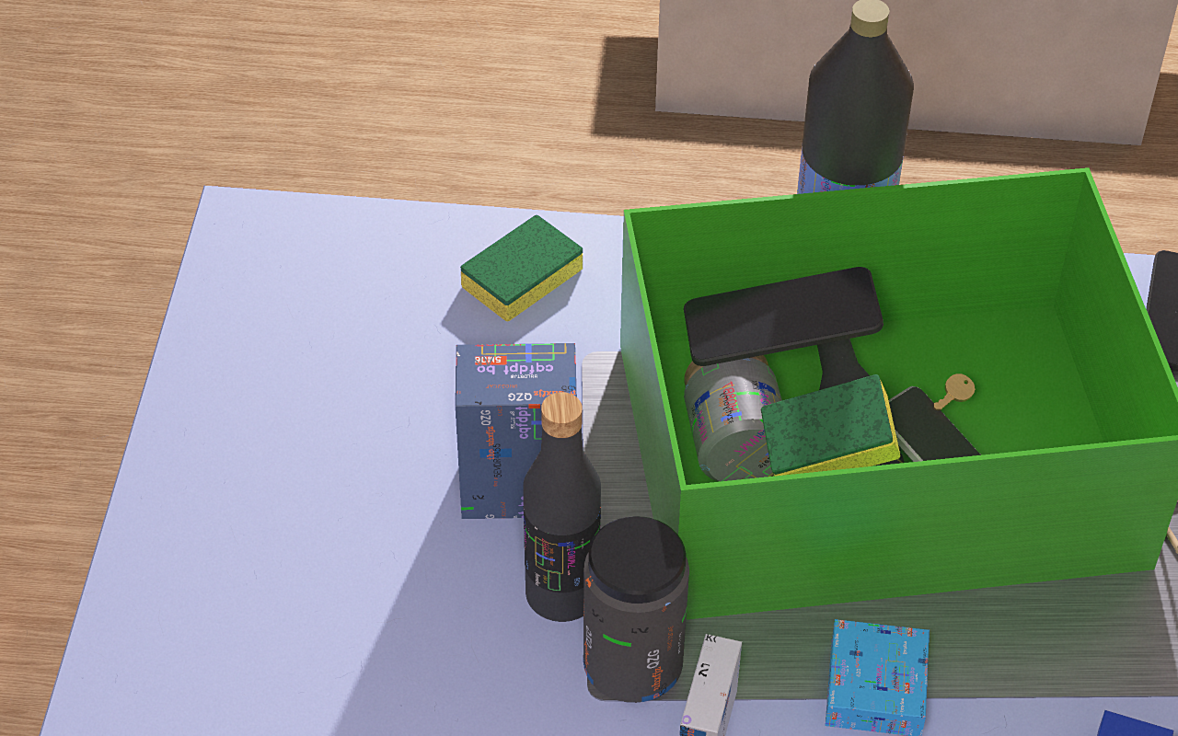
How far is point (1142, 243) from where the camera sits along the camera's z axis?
3395mm

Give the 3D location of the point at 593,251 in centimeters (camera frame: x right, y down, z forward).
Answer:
(0.4, -10.8, 209.0)

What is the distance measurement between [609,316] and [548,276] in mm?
66

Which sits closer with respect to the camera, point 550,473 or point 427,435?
point 550,473

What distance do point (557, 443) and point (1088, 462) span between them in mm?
411

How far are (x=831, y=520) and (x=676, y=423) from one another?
24.5cm

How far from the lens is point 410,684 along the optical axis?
5.823 feet

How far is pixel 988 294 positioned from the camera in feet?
6.624

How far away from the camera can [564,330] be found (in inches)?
79.69

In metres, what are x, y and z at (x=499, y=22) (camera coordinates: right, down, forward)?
(-0.148, -0.570, 3.721)

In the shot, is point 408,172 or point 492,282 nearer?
point 492,282

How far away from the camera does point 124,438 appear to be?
313.1 centimetres

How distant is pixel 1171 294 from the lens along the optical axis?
2.045 metres

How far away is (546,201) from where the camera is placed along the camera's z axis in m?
3.446

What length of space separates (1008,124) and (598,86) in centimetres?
65.0

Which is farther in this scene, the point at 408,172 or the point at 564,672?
the point at 408,172

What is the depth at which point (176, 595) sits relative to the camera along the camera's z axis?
183.0 cm
